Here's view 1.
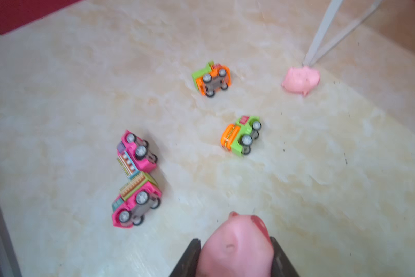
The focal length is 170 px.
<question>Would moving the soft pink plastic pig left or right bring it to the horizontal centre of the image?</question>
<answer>left</answer>
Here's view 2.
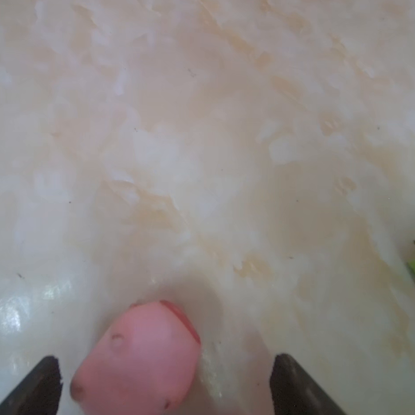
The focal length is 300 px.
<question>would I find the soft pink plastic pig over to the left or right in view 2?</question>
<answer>left</answer>
